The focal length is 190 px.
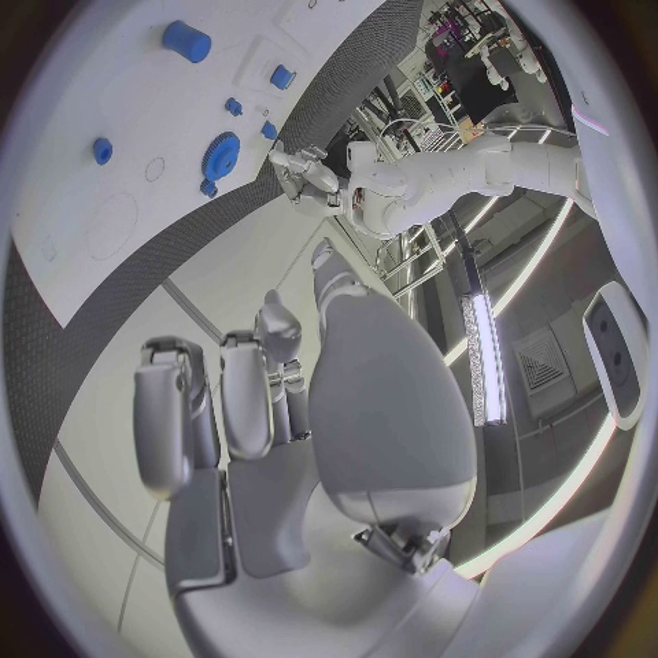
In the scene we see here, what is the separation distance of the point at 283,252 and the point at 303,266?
0.214 meters

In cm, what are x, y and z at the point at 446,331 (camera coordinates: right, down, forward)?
(181.1, 1.6, 240.0)

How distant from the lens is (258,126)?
209mm

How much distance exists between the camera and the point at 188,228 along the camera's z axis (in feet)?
0.833

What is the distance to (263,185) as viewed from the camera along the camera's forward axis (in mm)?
415

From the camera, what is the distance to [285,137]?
1.017ft

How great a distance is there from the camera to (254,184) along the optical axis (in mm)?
363

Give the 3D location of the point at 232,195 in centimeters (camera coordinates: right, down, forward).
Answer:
(-18.4, -21.8, 31.4)

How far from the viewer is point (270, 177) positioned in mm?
412

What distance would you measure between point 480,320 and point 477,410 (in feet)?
0.819

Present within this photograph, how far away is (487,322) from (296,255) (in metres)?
1.194

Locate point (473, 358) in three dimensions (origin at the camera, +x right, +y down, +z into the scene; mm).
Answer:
(511, 78, 510)

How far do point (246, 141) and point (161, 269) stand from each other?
221 mm

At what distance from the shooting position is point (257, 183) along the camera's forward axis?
36.8cm

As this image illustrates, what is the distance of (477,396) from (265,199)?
84.5 cm

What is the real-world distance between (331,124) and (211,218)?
41.3 cm

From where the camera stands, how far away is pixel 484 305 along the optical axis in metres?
0.513

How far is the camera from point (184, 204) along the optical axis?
19.7 cm
